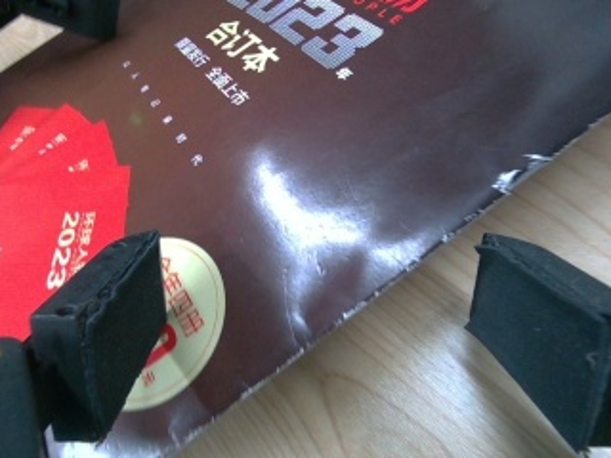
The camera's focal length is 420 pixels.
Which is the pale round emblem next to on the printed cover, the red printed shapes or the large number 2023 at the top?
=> The pale round emblem is next to the red printed shapes.
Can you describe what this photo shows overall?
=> A glossy dark brown printed cover or poster with Chinese text, the number 2023 and some red printed shapes lies on a light wood-grain surface. Its edge is worn and it reflects a bright patch of light. Black gripper parts show at the left and right sides of the view.
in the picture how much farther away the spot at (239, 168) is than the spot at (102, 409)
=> Approximately 6.3 cm.
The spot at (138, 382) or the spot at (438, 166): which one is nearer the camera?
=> The spot at (138, 382) is closer to the camera.
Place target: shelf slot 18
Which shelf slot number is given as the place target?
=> The place target is shelf slot 18.
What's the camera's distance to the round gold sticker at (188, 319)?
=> 9.2 cm.
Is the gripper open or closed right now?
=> The gripper is open, with its black fingers spread apart.
